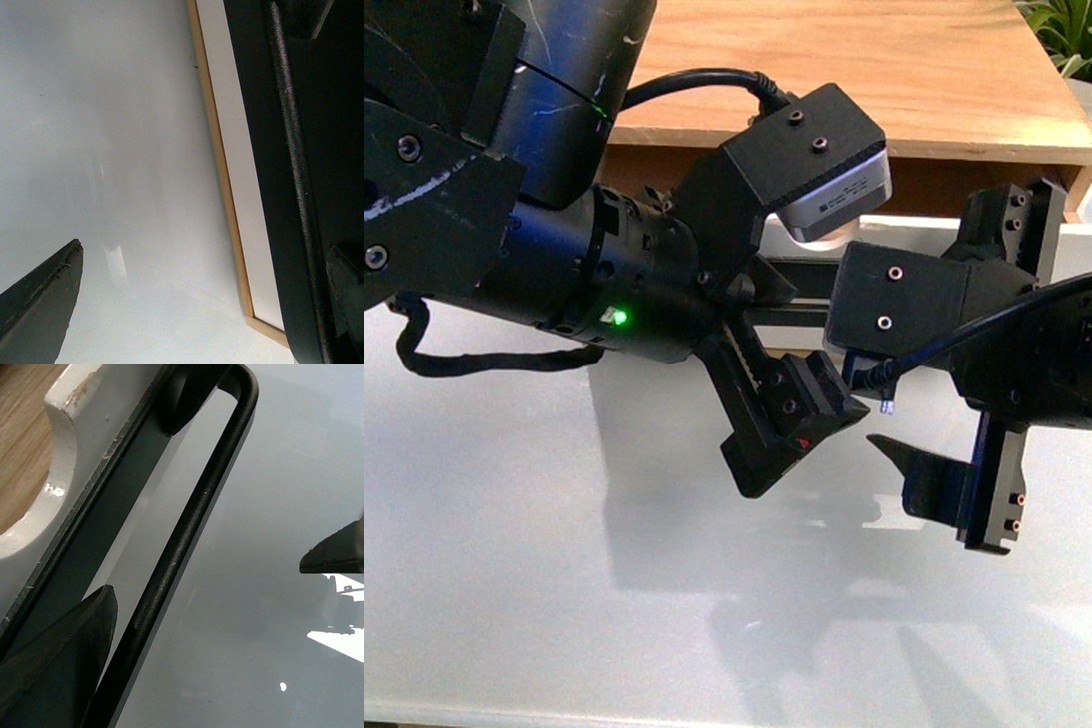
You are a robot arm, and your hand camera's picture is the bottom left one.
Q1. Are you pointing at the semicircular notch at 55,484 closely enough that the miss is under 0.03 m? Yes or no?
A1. no

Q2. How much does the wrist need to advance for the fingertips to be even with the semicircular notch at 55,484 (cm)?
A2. Around 0.8 cm forward.

